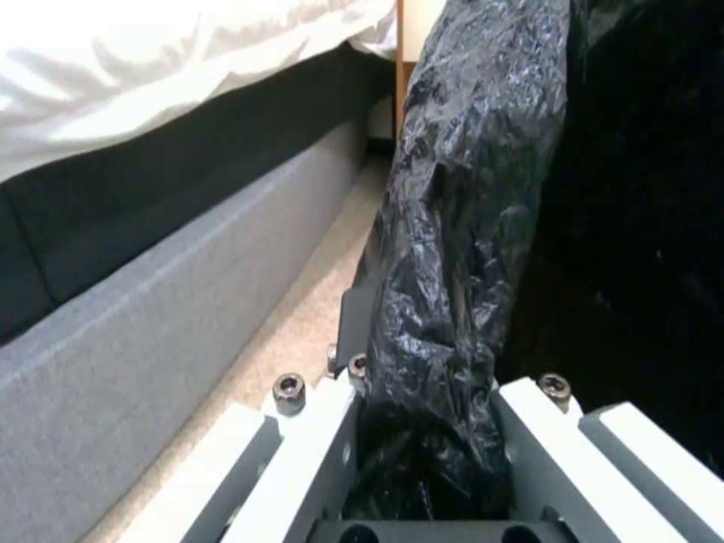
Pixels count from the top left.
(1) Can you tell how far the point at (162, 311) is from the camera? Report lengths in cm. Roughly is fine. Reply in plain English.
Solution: From where the picture was taken, the point at (162, 311) is about 44cm away.
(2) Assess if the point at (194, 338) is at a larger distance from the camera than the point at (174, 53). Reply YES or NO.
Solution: YES
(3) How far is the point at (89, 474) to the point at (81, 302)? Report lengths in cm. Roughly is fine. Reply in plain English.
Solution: The point at (81, 302) lies at a distance from the point at (89, 474) of about 14cm.
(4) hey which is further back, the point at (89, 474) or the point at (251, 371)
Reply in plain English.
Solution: In this photo, of the point at (89, 474) and the point at (251, 371), the more distant one is the point at (251, 371).
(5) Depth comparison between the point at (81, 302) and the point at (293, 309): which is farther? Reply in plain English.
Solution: Of the point at (81, 302) and the point at (293, 309), the more distant from the viewpoint is the point at (293, 309).
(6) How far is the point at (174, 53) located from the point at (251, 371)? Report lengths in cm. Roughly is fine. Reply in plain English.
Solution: A string stretched from the point at (174, 53) to the point at (251, 371) would measure 34cm.
